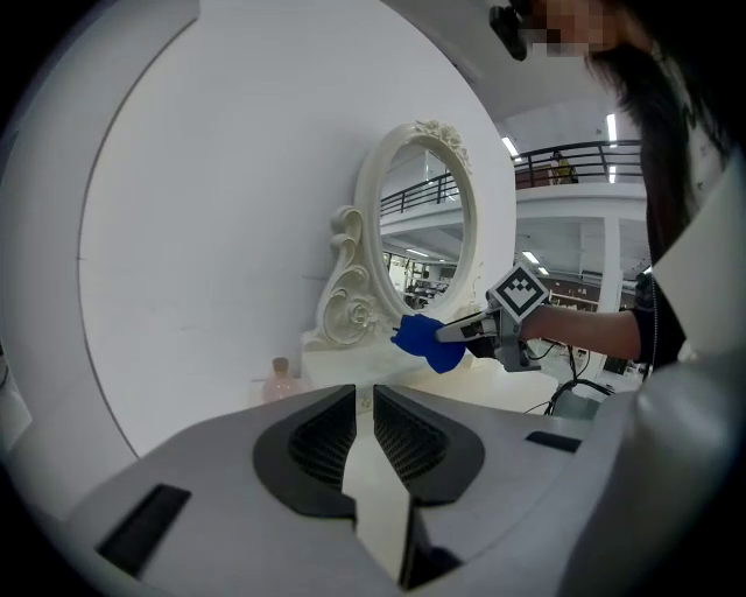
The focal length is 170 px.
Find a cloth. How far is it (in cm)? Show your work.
Position in the image: (422, 342)
Edges: (401, 323), (460, 361)
Size in pixels = √((460 − 401)² + (361 − 323)²) = 70 px
Real size ≈ 13.2 cm
Depth = focal length × real size ÷ size in pixels = 170 × 13.2 ÷ 70 = 32.1 cm
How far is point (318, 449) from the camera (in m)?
0.066
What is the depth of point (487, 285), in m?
0.751
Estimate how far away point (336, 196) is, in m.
0.393
